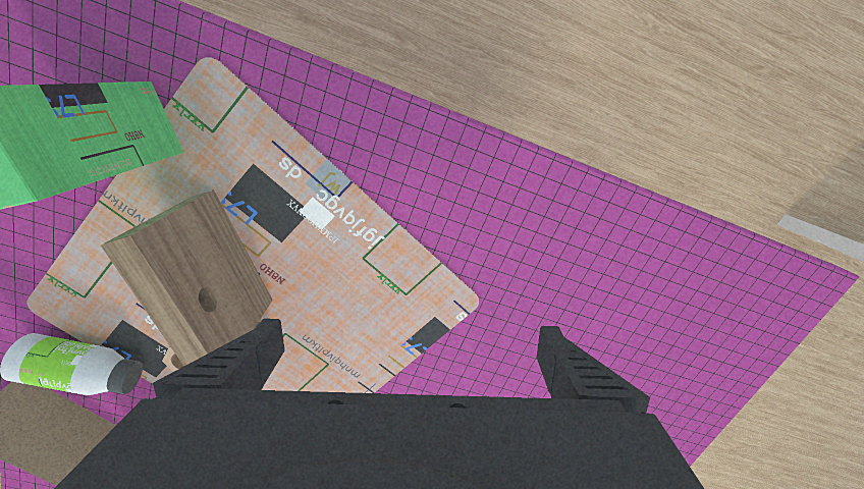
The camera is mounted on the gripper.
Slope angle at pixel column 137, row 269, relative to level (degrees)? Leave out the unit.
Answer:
0
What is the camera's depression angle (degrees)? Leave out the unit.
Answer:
67
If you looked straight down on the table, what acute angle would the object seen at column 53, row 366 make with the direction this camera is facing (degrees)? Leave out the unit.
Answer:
71
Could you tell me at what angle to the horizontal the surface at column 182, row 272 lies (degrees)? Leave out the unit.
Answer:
90
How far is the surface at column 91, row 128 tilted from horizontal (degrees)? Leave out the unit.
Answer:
90
